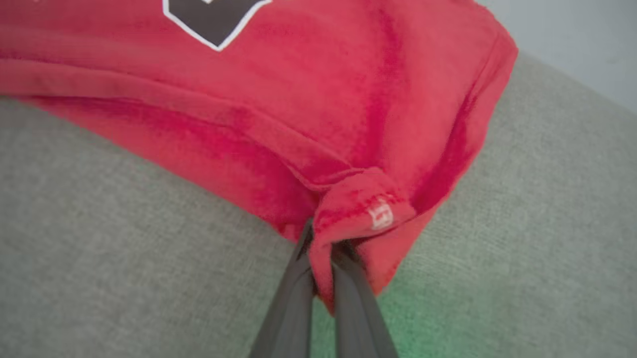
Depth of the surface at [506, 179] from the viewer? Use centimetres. 14.7
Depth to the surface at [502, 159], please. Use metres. 0.153
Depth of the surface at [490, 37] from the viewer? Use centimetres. 15.1
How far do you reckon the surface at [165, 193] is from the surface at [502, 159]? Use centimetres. 18.9
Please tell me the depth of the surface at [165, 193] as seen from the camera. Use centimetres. 10.9
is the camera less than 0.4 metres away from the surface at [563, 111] Yes.
